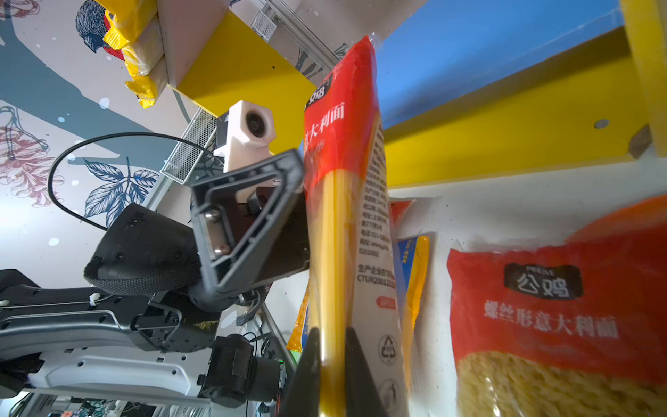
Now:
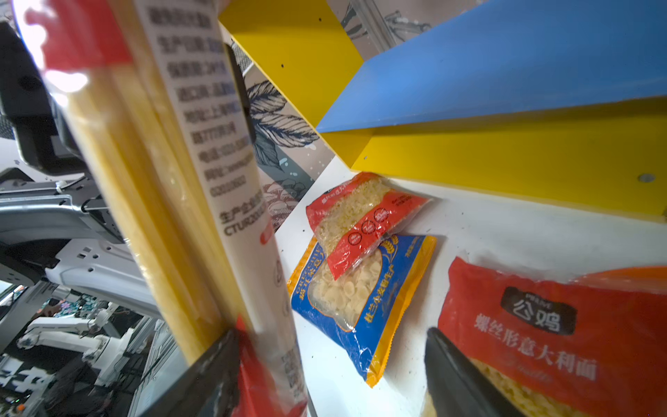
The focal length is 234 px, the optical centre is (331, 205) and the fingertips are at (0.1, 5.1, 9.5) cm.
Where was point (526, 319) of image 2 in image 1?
[533, 293]
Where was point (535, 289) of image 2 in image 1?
[534, 259]
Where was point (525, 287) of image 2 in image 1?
[523, 260]
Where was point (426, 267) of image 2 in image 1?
[426, 269]
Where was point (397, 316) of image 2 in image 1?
[410, 328]
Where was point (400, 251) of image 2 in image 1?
[397, 259]
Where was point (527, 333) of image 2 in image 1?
[538, 307]
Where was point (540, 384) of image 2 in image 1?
[567, 358]
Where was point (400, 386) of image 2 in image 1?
[430, 405]
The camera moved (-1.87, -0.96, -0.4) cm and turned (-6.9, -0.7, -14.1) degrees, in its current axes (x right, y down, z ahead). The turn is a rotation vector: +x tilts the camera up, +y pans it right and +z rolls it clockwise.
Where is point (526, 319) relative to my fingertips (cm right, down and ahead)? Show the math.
In image 1: (533, 293)
Lens distortion: small, but non-square pixels can throw off triangulation
Estimated depth ≈ 19.8 cm
Right of the camera ≈ 16.5 cm
Down from the camera ≈ 9.0 cm
Offset = (right, down, depth) - fingertips = (16.5, 9.0, 19.8) - (0.1, 5.1, 9.5) = (16.4, 3.9, 10.3) cm
Between the fingers? no
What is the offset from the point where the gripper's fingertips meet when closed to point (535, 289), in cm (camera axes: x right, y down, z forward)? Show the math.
In image 1: (534, 259)
Lens distortion: small
With the camera's turn undone = (534, 259) rotated by (6.9, 0.7, 14.1) degrees = (517, 277)
Parallax in x = 517 - 535 = -18 px
Pixels from centre = 517 - 331 = 186 px
Depth = (focal length × move right - pixels from centre × move ahead) / parallax = (234 × (-1.87) - 186 × (-0.4)) / (-18) = (-437.58 - (-74.4)) / (-18) = -363.18 / (-18) = 20.2 cm
Right of the camera ≈ 17.7 cm
Down from the camera ≈ 6.7 cm
Offset = (right, down, depth) - fingertips = (17.7, 6.7, 20.2) - (0.1, 5.1, 9.5) = (17.6, 1.6, 10.7) cm
Between the fingers? no
